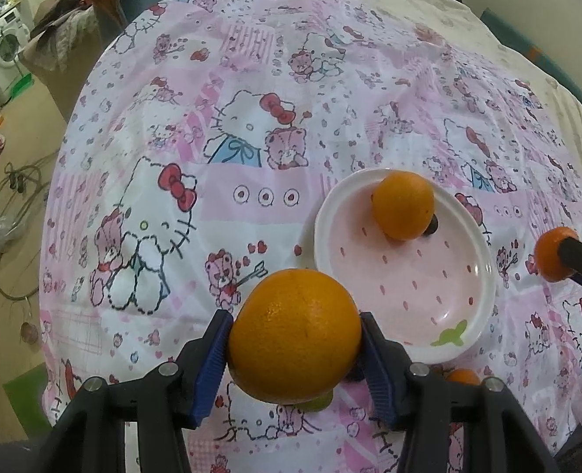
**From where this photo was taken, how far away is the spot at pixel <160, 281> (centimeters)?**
18

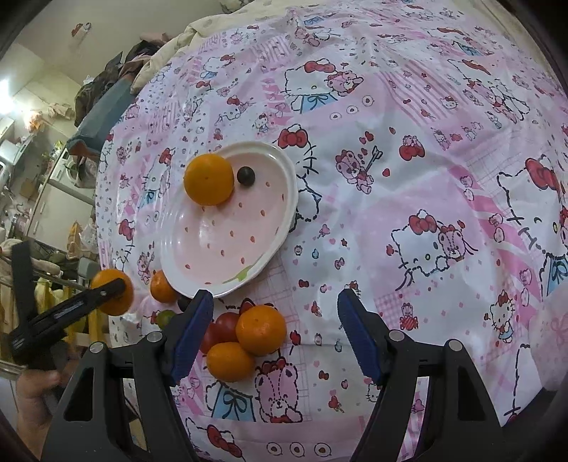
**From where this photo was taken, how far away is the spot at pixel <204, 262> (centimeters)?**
25

